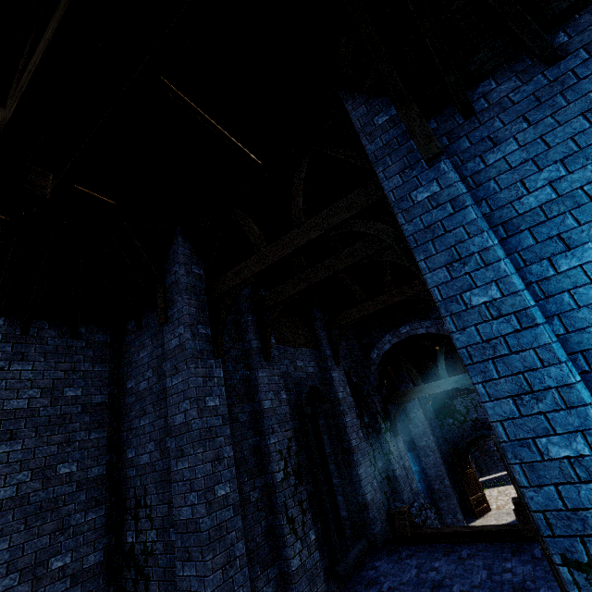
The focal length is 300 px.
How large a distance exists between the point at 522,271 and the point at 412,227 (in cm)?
129

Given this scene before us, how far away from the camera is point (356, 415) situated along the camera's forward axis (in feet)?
34.0

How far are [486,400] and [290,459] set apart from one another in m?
5.16

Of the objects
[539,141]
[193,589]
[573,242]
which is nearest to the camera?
[573,242]

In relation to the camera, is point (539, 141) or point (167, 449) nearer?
point (539, 141)

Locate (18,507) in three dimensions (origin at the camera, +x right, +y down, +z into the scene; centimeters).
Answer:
(-506, 386, 541)

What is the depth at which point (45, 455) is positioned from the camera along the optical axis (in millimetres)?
5980

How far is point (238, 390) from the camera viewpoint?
6793 millimetres

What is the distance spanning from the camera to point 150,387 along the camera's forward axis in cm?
677

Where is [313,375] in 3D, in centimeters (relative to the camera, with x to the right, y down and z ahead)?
(56, 259, 969)

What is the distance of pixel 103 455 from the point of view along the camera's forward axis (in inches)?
266

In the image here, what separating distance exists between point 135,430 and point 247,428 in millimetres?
2587

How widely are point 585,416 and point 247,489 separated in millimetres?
5605

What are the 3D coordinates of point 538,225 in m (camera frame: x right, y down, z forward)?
(2.68, -0.78, 3.26)

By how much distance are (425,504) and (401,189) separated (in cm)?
1276

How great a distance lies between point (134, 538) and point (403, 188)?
8.14 metres

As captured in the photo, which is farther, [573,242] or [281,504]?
[281,504]

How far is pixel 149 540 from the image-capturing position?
5.72 metres

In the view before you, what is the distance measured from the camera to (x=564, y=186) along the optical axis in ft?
10.5

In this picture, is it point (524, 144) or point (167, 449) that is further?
point (167, 449)

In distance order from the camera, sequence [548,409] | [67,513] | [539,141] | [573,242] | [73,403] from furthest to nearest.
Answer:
[73,403]
[67,513]
[539,141]
[573,242]
[548,409]

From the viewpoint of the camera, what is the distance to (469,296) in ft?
10.6

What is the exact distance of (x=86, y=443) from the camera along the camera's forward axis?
21.6 ft
